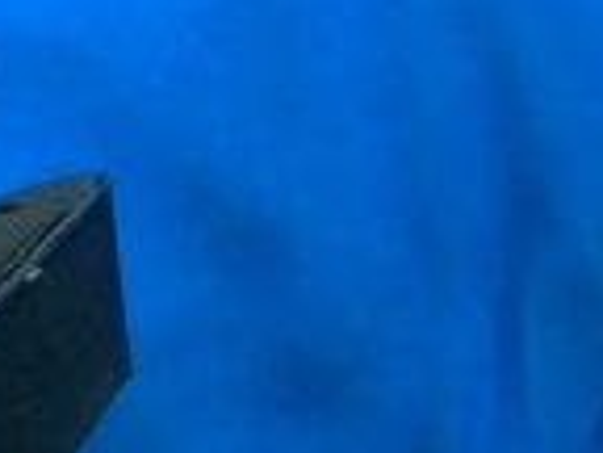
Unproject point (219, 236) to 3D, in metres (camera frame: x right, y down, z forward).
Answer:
(-0.012, 0.001, 0.142)

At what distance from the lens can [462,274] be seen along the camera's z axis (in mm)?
137

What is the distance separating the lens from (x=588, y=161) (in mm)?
144

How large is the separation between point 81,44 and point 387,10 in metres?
0.053

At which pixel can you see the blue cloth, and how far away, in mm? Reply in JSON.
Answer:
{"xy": [462, 111], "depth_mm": 148}

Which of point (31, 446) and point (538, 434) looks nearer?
point (31, 446)

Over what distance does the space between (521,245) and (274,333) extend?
40 millimetres

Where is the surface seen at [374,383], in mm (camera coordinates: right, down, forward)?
(11, 22, 131)

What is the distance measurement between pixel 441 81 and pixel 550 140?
0.021 meters

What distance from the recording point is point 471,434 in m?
0.127

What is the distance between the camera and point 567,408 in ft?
0.417

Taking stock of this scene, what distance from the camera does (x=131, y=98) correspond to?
15.4 cm

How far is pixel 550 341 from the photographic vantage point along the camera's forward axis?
0.132m

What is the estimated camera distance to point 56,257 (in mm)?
80

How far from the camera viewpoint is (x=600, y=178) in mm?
143

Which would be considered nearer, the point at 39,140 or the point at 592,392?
the point at 592,392

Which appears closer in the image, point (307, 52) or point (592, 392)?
point (592, 392)

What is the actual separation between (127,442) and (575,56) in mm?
94
